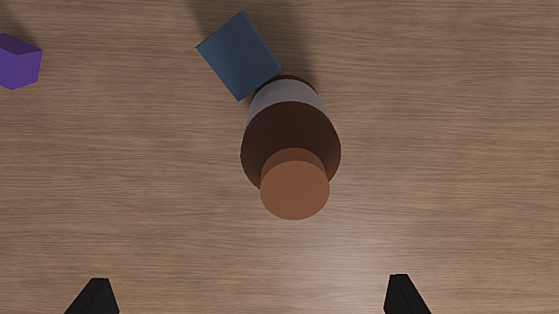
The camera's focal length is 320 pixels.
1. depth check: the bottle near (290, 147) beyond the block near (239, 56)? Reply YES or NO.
NO
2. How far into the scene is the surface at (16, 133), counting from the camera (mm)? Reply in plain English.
From the lens, the surface at (16, 133) is about 246 millimetres away.
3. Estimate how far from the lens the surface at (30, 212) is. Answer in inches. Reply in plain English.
The z-distance from the camera to the surface at (30, 212) is 10.9 inches.
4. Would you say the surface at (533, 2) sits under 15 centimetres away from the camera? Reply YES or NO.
NO
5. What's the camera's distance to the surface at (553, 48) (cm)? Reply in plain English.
Seen from the camera, the surface at (553, 48) lies at a depth of 22.5 centimetres.
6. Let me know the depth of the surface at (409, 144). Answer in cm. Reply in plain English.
The surface at (409, 144) sits 25.5 centimetres from the camera.
